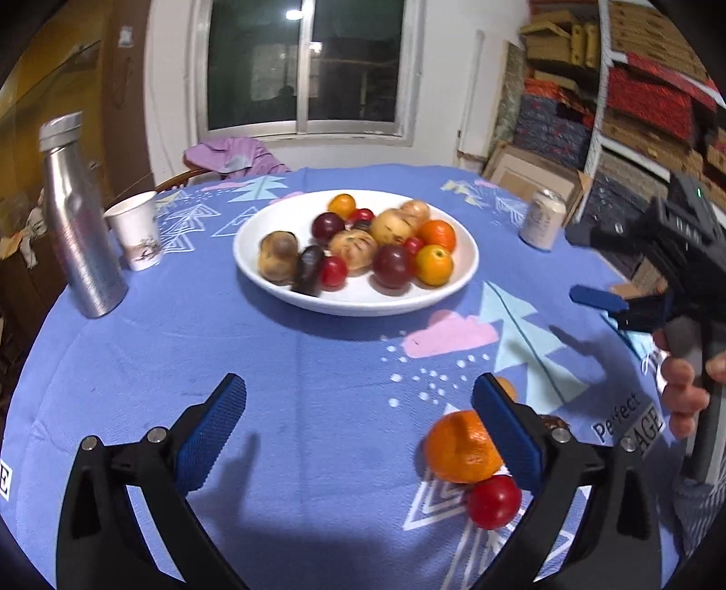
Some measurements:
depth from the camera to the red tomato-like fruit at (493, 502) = 4.0 in
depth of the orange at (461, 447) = 4.5 in
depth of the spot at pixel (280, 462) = 5.4 in
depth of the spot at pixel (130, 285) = 9.9 in
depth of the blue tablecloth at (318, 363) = 7.8 in
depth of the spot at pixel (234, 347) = 7.9 in
